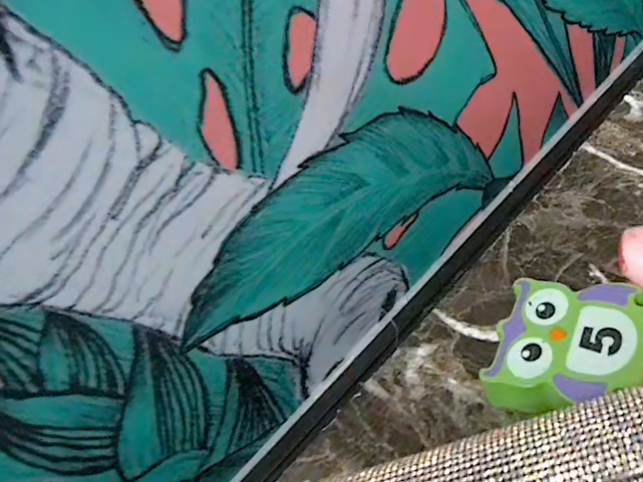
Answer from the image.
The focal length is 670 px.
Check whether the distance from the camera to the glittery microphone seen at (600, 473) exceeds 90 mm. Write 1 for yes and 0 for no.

1

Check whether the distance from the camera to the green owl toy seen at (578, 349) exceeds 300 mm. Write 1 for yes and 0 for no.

0

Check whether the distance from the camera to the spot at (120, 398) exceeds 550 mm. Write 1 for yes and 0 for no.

0

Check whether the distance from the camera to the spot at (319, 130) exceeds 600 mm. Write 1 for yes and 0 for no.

0

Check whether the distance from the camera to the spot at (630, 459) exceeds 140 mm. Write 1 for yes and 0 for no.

1

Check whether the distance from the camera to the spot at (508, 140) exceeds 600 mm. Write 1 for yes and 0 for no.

0

